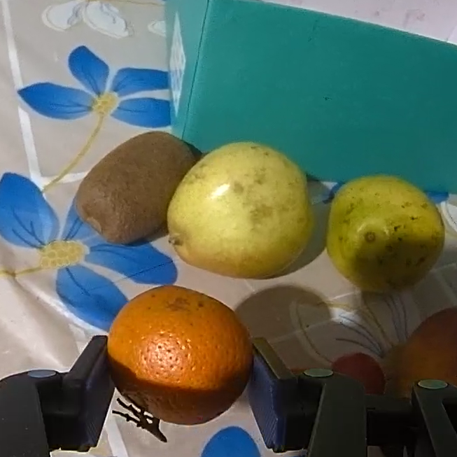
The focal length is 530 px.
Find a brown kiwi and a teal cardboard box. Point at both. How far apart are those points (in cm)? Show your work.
Brown kiwi: pixel (122, 199), depth ≈ 23.8 cm
Teal cardboard box: pixel (355, 44), depth ≈ 22.9 cm
Gap across the image ≈ 13.3 cm
Depth gap = 23.8 − 22.9 = 0.9 cm
Straight-line distance = √(gap across the image² + depth gap²) = √(13.3² + 0.9²) = 13.3 cm
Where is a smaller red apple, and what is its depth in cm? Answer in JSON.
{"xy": [359, 360], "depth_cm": 21.5}
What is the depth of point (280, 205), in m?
0.221
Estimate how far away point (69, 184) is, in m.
0.281
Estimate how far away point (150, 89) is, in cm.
34.0
